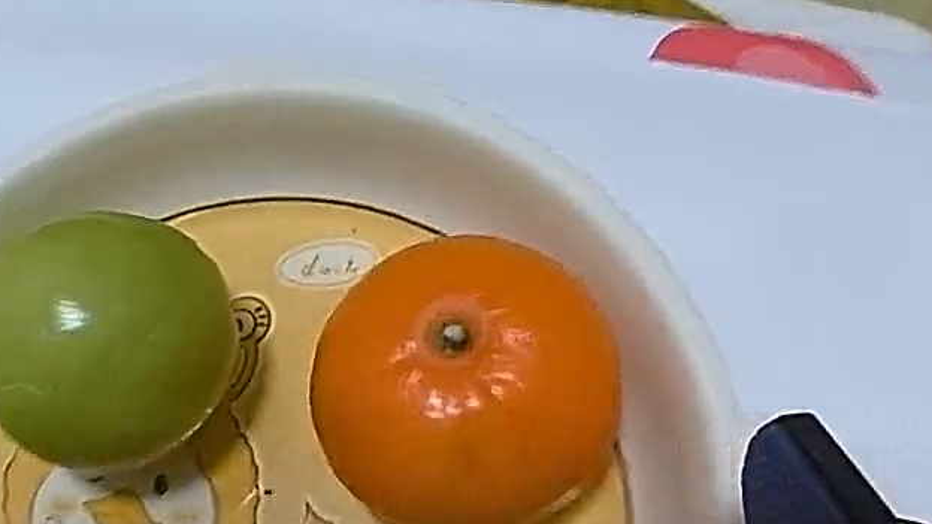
(1) Turning the picture a quarter turn clockwise, is the apple then below or above the orange located at x=465, y=388?
(A) above (B) below
Solution: A
(2) Compared with panning right, does panning the camera left carry more or less chance of the plate located at x=678, y=336 blocking the middle of the view?
(A) more (B) less
Solution: B
(3) With x set to the orange located at x=465, y=388's center column, would img[:, :x] contain the apple's center?
(A) yes (B) no
Solution: A
